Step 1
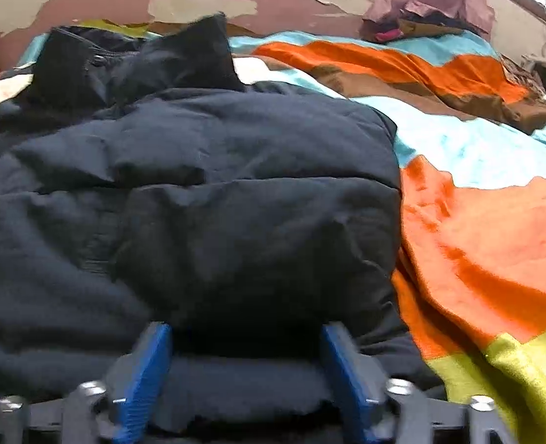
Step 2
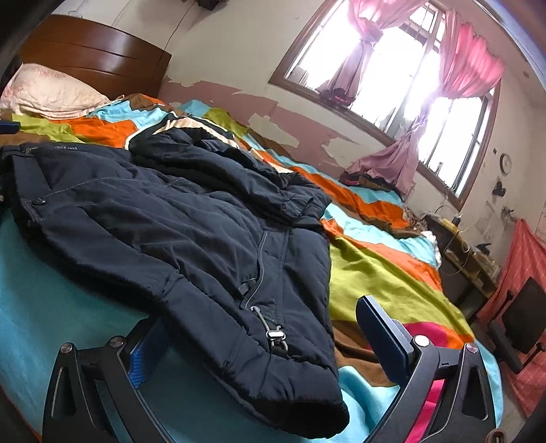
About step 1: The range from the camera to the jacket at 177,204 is 12.1 cm.
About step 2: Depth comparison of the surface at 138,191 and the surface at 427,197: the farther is the surface at 427,197.
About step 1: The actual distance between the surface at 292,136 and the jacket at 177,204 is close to 7.0 cm.
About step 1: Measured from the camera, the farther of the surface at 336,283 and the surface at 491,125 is the surface at 491,125.
